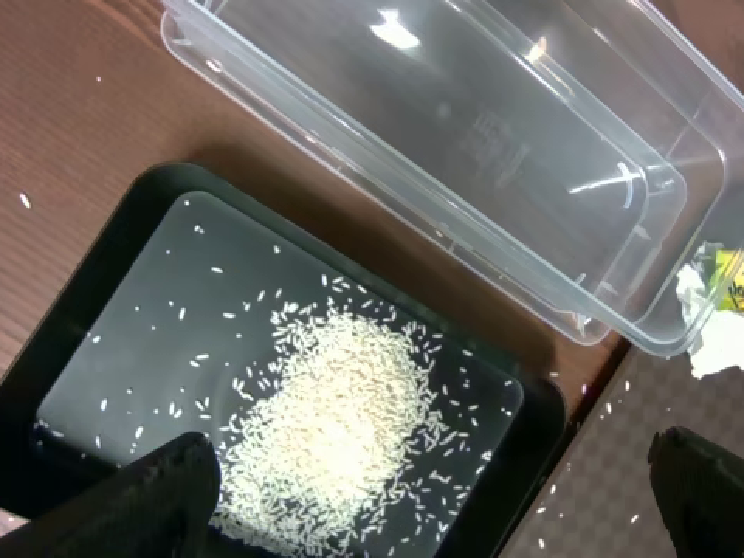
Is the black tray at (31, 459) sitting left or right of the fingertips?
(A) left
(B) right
A
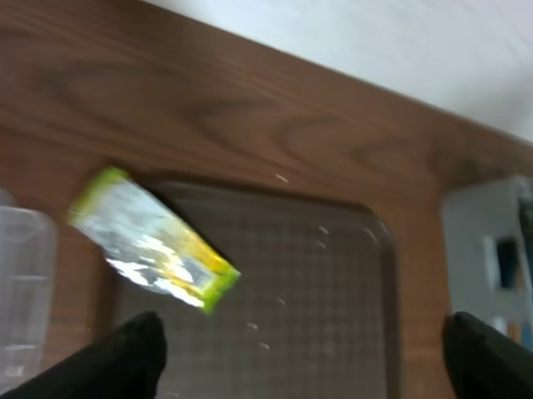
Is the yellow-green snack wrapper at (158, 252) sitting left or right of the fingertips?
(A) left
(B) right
A
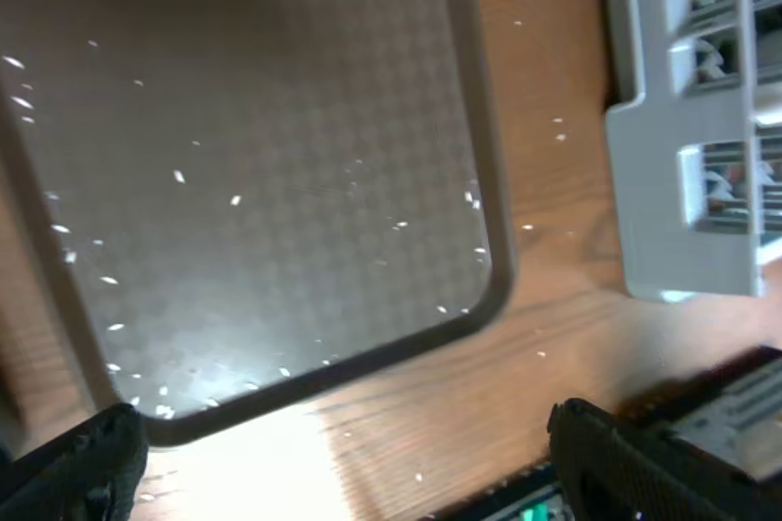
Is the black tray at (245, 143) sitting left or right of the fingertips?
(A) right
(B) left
B
